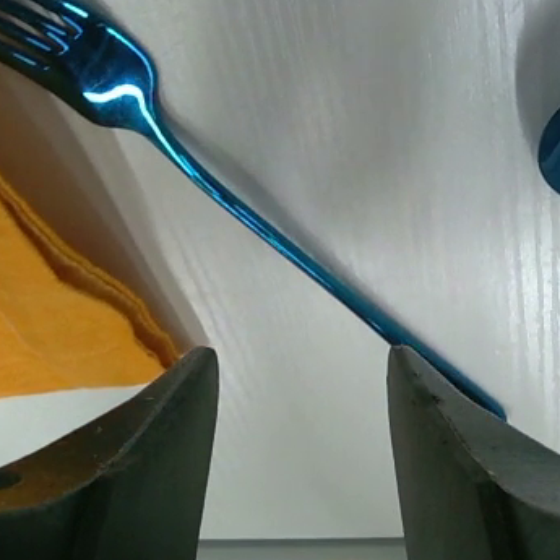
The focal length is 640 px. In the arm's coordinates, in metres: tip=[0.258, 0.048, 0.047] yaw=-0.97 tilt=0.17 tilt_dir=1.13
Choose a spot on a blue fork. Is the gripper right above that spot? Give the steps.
Blue fork: at (62, 43)
Spot straight below the gripper: (311, 269)
Gap right in the image ≈ -0.052 m
Gap up in the image ≈ 0.061 m
Image right, in the arm's axes = (cos(yaw), sin(yaw)) = (cos(-0.97), sin(-0.97)) = (0.565, -0.825)
Image up, in the arm's axes = (-sin(yaw), cos(yaw)) = (0.825, 0.565)
Move = gap right × image right + gap up × image up = -0.052 × (0.565, -0.825) + 0.061 × (0.825, 0.565) = (0.021, 0.077) m
New position = tip + move = (0.258, 0.048) + (0.021, 0.077) = (0.279, 0.125) m
Distance to move = √(0.021² + 0.077²) = 0.080 m
Lined up (within 0.02 m)? 0.080 ≥ 0.02, so no
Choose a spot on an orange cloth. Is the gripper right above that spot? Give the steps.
Orange cloth: at (41, 323)
Spot straight below the gripper: (311, 269)
Gap right in the image ≈ -0.084 m
Gap up in the image ≈ -0.029 m
Image right, in the arm's axes = (cos(yaw), sin(yaw)) = (cos(-0.97), sin(-0.97)) = (0.565, -0.825)
Image up, in the arm's axes = (-sin(yaw), cos(yaw)) = (0.825, 0.565)
Move = gap right × image right + gap up × image up = -0.084 × (0.565, -0.825) + (-0.029) × (0.825, 0.565) = (-0.071, 0.053) m
New position = tip + move = (0.258, 0.048) + (-0.071, 0.053) = (0.187, 0.101) m
Distance to move = √((-0.071)² + 0.053²) = 0.089 m
Lined up (within 0.02 m)? 0.089 ≥ 0.02, so no
